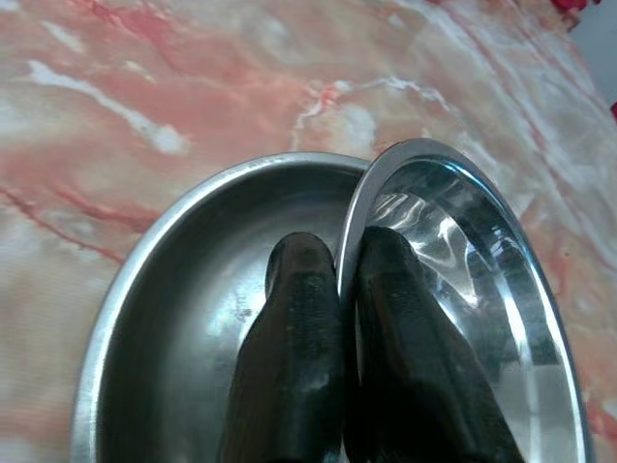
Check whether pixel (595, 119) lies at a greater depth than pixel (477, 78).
Yes

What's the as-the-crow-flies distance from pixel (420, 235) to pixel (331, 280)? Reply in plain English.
The actual distance between pixel (420, 235) and pixel (331, 280) is close to 10.4 centimetres.

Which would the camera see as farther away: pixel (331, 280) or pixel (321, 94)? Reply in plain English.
Between pixel (331, 280) and pixel (321, 94), the more distant from the lens is pixel (321, 94).

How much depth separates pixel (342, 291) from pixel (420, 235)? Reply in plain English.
The range offset of pixel (420, 235) beyond pixel (342, 291) is 8.8 centimetres.

